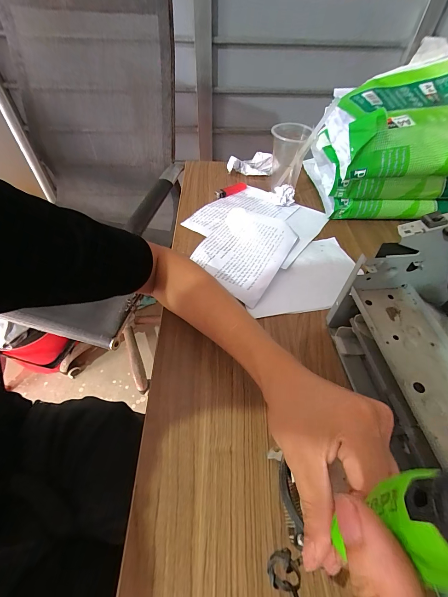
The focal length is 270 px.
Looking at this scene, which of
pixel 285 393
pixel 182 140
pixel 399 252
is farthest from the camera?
pixel 182 140

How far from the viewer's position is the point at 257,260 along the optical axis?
451mm

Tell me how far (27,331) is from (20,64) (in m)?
0.71

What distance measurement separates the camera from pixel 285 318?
0.40m

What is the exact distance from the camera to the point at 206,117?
906mm

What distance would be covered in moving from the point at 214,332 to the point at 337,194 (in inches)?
15.09

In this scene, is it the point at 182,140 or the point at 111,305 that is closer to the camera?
the point at 111,305

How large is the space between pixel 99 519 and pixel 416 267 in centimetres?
48.4

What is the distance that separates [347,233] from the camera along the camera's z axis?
52.2cm

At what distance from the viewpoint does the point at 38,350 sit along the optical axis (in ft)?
3.18

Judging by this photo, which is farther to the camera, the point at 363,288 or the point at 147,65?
the point at 147,65

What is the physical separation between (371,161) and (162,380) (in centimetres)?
43.7

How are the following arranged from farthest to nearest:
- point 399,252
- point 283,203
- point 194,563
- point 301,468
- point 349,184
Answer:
point 283,203 → point 349,184 → point 399,252 → point 194,563 → point 301,468

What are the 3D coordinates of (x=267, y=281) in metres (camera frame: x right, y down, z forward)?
(0.067, -0.027, 0.422)

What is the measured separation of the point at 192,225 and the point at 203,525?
0.44 metres

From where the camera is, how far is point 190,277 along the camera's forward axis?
325 millimetres

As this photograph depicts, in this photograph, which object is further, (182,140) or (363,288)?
(182,140)

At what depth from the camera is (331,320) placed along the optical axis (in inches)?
14.60

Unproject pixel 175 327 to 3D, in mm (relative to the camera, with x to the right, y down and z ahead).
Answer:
(-66, 39, 367)

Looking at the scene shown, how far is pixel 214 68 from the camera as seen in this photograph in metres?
0.92

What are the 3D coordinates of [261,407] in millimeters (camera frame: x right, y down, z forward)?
(42, 125, 312)

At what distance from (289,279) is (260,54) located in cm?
95.3

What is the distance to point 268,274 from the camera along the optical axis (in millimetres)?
430
